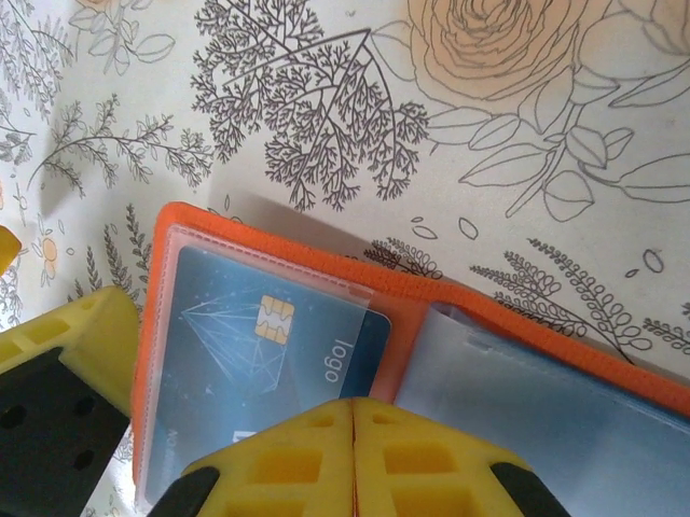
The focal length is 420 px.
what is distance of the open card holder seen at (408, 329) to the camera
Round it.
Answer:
About 10 cm from the camera.
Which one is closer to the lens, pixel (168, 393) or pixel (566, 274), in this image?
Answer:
Going with pixel (566, 274).
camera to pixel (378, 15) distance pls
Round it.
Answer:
It's 10 cm away.
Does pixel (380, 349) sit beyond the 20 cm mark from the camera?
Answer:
No.
